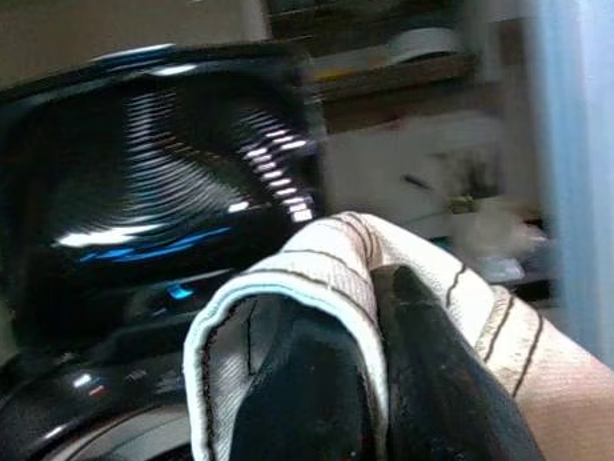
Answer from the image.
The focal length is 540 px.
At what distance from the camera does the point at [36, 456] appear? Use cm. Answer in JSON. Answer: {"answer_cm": 55.8}
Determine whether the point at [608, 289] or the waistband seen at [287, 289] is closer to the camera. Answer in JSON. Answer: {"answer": "waistband seen at [287, 289]"}
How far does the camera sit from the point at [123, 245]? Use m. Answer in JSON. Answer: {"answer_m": 0.686}
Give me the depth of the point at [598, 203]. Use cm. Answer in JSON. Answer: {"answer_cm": 31.3}
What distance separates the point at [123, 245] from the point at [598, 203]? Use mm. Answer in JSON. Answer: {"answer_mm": 552}
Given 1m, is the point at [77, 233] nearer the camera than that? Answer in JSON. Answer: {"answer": true}
